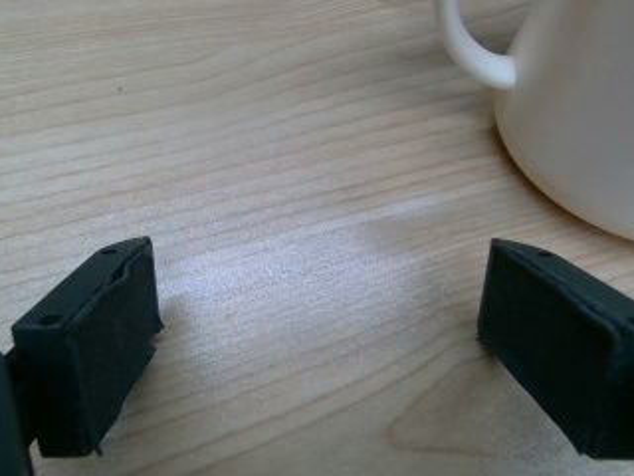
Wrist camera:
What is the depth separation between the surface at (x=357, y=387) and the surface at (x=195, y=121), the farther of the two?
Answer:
3.4 cm.
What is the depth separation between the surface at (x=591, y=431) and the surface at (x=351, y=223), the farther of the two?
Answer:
5.2 cm.
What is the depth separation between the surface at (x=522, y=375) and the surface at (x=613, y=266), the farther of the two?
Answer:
3.7 cm.
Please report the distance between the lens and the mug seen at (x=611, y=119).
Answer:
Depth: 10.2 cm.
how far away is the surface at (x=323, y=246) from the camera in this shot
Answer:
It's roughly 11.4 cm from the lens.
